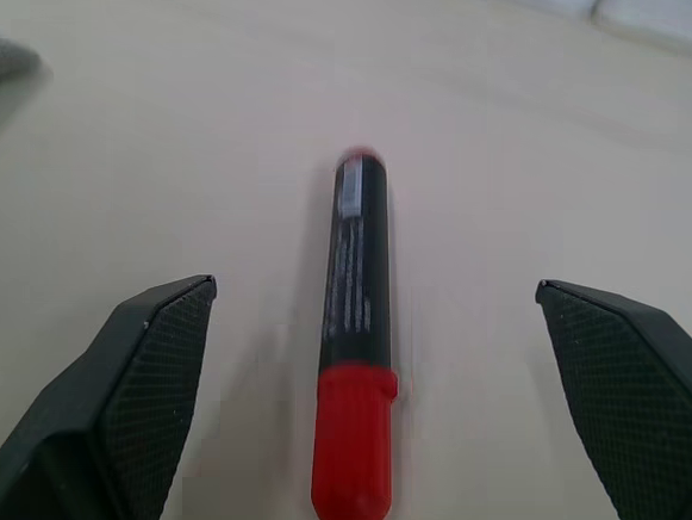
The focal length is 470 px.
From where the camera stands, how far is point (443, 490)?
103 millimetres

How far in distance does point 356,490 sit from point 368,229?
0.075 meters

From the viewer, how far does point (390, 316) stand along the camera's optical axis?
0.442 feet

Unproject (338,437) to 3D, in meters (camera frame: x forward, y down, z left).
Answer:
(0.095, 0.036, 0.001)

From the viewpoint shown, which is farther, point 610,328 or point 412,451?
point 412,451

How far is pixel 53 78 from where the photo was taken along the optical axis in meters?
0.185

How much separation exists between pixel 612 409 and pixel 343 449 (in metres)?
0.049

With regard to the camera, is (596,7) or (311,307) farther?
(596,7)

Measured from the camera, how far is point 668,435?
0.065 metres

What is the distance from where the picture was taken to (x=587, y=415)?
8.3 cm

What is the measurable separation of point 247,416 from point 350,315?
3.4 cm

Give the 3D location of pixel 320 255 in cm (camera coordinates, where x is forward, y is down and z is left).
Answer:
(14.8, -0.1, 0.8)

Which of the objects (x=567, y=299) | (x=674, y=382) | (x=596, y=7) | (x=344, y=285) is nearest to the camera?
(x=674, y=382)

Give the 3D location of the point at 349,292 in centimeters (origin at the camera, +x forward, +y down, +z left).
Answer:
(12.3, 0.9, -0.1)

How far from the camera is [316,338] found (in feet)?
0.418

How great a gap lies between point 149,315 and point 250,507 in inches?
1.90

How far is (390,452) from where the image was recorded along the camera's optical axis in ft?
0.324

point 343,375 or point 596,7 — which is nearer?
point 343,375

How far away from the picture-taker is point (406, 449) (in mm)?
109

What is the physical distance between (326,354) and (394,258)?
0.161 ft

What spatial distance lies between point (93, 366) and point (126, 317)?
0.42 inches

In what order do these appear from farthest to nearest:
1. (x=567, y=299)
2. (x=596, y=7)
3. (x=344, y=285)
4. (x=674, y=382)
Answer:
(x=596, y=7) > (x=344, y=285) > (x=567, y=299) > (x=674, y=382)

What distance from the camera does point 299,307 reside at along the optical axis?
13.3cm
